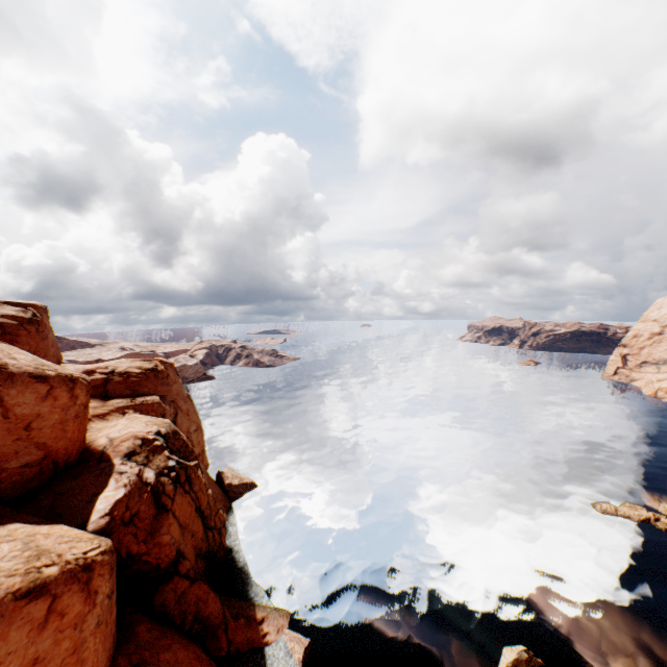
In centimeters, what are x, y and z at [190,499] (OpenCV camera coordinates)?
(-1316, 1526, 3062)

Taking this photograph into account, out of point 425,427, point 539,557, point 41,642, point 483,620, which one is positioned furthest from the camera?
point 425,427

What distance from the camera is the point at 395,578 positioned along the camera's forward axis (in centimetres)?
3312

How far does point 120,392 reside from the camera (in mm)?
44719

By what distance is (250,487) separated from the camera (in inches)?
1955

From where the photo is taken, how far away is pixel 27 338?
31.1 metres

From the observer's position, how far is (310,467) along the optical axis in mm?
56219

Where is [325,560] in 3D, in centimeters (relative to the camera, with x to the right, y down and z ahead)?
(-84, 2432, 3578)

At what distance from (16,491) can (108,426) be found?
1006 centimetres

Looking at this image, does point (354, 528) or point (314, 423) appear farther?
point (314, 423)

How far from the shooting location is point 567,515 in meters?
42.1

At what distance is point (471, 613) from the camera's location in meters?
29.3

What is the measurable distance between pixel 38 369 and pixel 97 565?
16336 millimetres

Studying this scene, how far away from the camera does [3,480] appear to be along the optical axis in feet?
77.0

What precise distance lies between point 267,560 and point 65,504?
20872 millimetres

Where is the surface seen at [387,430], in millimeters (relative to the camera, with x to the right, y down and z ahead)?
(11487, 20855, 71375)

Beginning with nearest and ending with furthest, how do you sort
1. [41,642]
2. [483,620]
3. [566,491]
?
[41,642] → [483,620] → [566,491]

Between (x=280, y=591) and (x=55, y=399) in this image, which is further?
(x=280, y=591)

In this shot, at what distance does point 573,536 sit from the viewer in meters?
38.4

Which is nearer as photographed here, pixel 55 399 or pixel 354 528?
pixel 55 399

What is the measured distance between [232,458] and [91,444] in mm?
32687

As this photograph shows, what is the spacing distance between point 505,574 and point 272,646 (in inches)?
910

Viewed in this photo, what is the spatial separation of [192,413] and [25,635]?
133 ft
